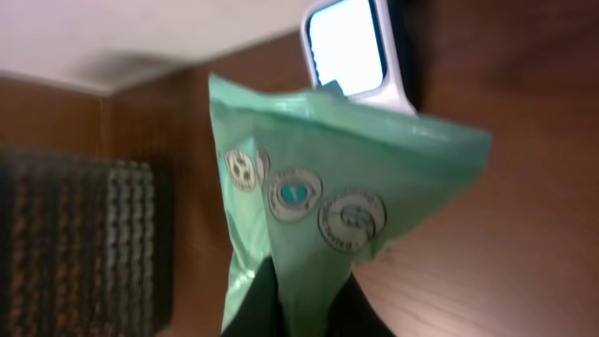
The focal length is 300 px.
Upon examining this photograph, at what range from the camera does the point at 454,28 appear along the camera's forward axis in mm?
287

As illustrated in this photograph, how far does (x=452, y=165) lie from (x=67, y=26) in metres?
0.546

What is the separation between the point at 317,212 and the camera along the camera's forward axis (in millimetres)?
72

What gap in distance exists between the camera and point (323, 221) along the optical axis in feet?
0.236

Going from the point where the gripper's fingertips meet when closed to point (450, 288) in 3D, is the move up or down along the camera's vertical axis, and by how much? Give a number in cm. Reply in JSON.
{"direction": "down", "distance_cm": 8.1}

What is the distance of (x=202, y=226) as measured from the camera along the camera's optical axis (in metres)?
0.529

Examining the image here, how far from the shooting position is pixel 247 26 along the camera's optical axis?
1.323ft

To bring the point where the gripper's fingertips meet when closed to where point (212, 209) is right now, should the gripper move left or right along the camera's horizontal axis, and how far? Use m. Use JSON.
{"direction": "left", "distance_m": 0.141}

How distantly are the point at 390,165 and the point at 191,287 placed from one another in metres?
0.565

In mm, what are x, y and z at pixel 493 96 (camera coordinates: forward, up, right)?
(267, 62, 174)

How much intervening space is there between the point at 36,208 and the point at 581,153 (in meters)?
0.597

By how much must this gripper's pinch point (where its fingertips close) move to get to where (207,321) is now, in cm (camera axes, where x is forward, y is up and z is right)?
(42.3, -23.0, -15.3)

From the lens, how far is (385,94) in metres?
0.261

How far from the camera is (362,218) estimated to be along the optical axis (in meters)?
0.071

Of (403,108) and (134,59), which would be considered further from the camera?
(134,59)

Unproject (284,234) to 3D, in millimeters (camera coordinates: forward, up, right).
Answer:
(73, -16, -3)

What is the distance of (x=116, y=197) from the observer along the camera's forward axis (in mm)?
492

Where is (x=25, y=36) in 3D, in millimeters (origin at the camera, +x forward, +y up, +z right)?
(473, 204, -425)

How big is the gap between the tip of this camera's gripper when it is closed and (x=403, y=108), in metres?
0.209

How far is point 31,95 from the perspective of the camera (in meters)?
0.692

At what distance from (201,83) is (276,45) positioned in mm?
180

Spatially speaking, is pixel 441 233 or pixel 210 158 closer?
pixel 441 233

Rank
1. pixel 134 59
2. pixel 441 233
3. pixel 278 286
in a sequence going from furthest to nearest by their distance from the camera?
pixel 134 59, pixel 441 233, pixel 278 286

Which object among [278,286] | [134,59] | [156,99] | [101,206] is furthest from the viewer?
[156,99]

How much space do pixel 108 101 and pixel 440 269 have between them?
862 mm

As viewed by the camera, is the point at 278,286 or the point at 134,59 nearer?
the point at 278,286

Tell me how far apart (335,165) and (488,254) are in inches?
10.36
